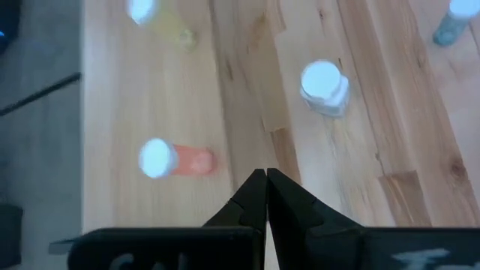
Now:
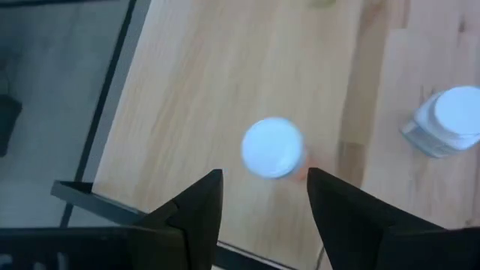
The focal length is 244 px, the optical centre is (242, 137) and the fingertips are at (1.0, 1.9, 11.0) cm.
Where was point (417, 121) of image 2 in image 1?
[304, 98]
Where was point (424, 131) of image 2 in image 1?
[310, 102]
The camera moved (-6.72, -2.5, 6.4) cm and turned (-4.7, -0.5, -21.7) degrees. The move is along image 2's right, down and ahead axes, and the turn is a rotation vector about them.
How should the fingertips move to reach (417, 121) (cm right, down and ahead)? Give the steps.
Same point in image 1: (304, 98)
Lens distortion: small
With the camera's turn undone = (304, 98) rotated by (4.7, 0.5, 21.7) degrees = (321, 104)
Parallax in x = 321 − 417 = -96 px
Pixels from centre = 321 − 242 = 79 px
Depth = (focal length × move right − pixels from centre × move ahead) / parallax = (244 × (-6.72) − 79 × 6.4) / (-96) = (-1639.68 − 505.6) / (-96) = -2145.28 / (-96) = 22.3 cm
Right of the camera ≈ 16.2 cm
Down from the camera ≈ -1.5 cm
Offset = (right, down, depth) − fingertips = (16.2, -1.5, 22.3) − (1.0, 1.9, 11.0) = (15.2, -3.4, 11.3) cm
Between the fingers? no
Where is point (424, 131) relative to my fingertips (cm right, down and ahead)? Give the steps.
Same point in image 1: (310, 102)
Lens distortion: small
With the camera's turn undone = (310, 102) rotated by (4.7, 0.5, 21.7) degrees = (325, 110)
Parallax in x = 325 − 424 = -99 px
Pixels from centre = 325 − 242 = 83 px
Depth = (focal length × move right − pixels from centre × move ahead) / parallax = (244 × (-6.72) − 83 × 6.4) / (-99) = (-1639.68 − 531.2) / (-99) = -2170.88 / (-99) = 21.9 cm
Right of the camera ≈ 16.6 cm
Down from the camera ≈ -0.5 cm
Offset = (right, down, depth) − fingertips = (16.6, -0.5, 21.9) − (1.0, 1.9, 11.0) = (15.6, -2.4, 10.9) cm
Between the fingers? no
